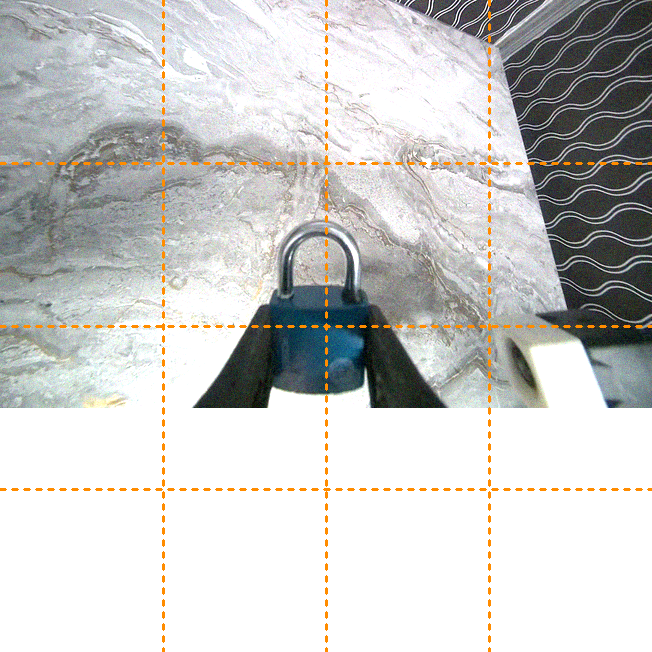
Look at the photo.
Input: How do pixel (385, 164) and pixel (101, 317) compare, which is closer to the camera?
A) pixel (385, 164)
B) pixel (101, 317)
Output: B)
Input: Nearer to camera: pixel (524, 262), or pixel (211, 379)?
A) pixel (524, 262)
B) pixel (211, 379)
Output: B)
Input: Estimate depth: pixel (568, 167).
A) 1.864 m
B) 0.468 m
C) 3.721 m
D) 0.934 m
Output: B)
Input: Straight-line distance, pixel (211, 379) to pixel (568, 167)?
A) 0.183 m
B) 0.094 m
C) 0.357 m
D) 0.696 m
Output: D)
